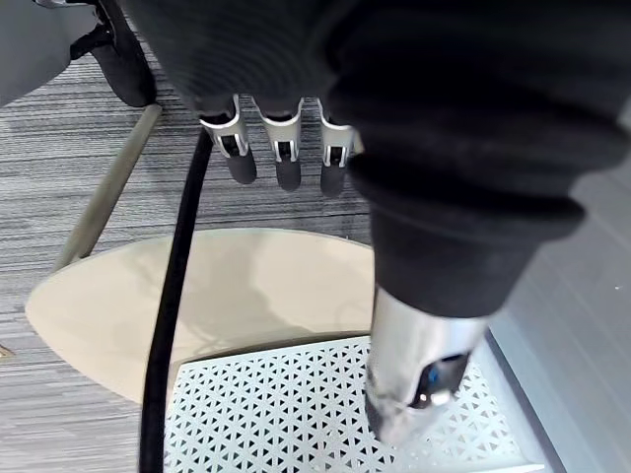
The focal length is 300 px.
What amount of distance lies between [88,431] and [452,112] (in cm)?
197.8

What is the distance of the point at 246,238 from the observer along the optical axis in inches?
8.42

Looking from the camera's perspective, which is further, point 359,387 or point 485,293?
point 359,387

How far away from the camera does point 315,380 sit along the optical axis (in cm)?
29.2

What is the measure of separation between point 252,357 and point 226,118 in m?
0.260

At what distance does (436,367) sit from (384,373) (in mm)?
17

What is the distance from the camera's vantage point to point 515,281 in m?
0.067

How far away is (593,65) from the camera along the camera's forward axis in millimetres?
36

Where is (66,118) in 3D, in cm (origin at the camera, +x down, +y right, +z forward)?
(-22.7, -46.2, 53.3)

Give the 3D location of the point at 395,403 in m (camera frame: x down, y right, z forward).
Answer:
(0.049, 0.022, 0.092)

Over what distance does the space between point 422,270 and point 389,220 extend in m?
0.013

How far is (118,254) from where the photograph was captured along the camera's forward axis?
20.7 centimetres

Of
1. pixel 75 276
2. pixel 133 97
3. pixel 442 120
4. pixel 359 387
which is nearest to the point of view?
pixel 442 120

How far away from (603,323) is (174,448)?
44.2 cm

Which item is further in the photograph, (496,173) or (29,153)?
(29,153)

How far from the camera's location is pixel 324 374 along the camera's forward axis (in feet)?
0.965

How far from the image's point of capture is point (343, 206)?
715mm

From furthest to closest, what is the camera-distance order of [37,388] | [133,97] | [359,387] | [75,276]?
[37,388] → [133,97] → [359,387] → [75,276]

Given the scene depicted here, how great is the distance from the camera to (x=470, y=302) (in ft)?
0.212

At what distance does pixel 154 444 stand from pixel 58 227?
0.781 metres

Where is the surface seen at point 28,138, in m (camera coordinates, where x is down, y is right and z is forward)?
(-0.197, -0.545, 0.544)

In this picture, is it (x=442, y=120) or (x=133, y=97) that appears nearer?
(x=442, y=120)

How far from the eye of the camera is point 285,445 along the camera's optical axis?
26.1cm
